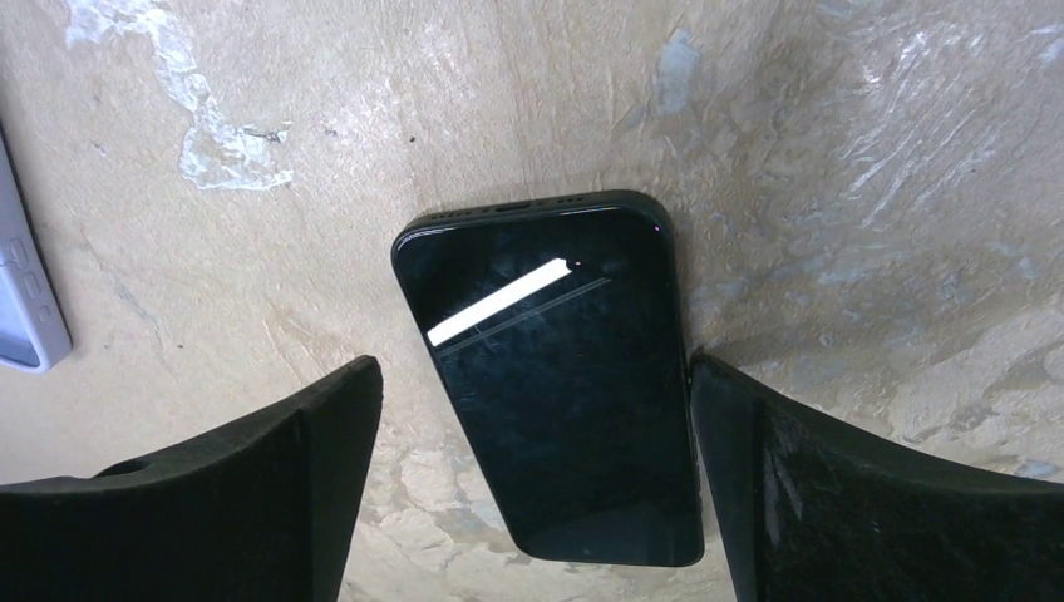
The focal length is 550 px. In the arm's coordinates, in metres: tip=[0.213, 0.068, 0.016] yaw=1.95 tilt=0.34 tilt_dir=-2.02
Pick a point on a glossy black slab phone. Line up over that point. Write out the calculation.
Glossy black slab phone: pixel (552, 400)
Spot straight below the gripper: (536, 364)
Error right in the image ≈ 0.004 m
Error up in the image ≈ -0.014 m
Image right, in the arm's axes = (cos(yaw), sin(yaw)) = (cos(1.95), sin(1.95)) = (-0.370, 0.929)
Image up, in the arm's axes = (-sin(yaw), cos(yaw)) = (-0.929, -0.370)
Move = error right × image right + error up × image up = 0.004 × (-0.370, 0.929) + (-0.014) × (-0.929, -0.370) = (0.012, 0.009) m
Target = tip + move = (0.213, 0.068) + (0.012, 0.009) = (0.225, 0.077) m
Distance to move = √(0.012² + 0.009²) = 0.015 m
Lined up already (within 0.02 m)? 0.015 < 0.02, so yes
